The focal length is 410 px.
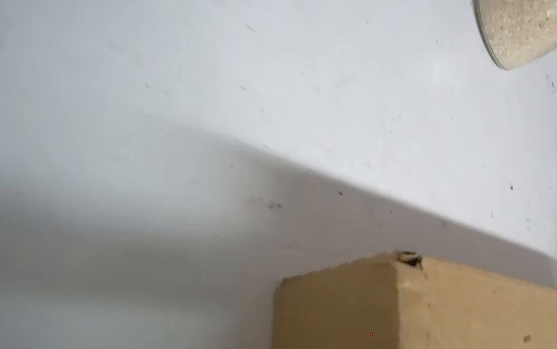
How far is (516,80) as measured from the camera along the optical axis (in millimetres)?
314

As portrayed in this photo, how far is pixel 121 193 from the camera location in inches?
4.01

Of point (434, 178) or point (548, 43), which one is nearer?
point (434, 178)

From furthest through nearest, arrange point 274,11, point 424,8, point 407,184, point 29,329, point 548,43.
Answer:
point 548,43 → point 424,8 → point 407,184 → point 274,11 → point 29,329

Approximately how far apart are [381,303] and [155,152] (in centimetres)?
6.3

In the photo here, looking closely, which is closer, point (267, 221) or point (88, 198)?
point (88, 198)

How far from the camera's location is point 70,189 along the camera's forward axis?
0.316 feet

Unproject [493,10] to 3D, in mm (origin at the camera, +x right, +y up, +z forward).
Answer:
(145, 103, 270)

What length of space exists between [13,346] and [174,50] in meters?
0.071

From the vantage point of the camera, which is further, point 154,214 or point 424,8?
point 424,8

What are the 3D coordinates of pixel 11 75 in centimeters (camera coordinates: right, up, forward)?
(-4.8, 1.6, 9.6)

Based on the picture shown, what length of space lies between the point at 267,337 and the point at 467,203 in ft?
0.465

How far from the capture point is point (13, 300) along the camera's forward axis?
0.086 meters

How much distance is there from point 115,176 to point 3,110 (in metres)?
0.021

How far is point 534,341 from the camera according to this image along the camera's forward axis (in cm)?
10.3

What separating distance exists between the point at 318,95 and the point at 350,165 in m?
0.025

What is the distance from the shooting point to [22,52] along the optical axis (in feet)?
0.324

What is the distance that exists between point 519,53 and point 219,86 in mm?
243

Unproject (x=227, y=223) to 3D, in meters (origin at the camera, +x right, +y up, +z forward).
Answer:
(-0.012, -0.013, 0.116)

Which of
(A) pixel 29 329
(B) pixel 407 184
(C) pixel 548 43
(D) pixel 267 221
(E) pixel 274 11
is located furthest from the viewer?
(C) pixel 548 43

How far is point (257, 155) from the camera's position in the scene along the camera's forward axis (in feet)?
0.419

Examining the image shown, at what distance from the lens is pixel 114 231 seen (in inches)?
3.89

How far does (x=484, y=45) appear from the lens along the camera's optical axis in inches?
11.08
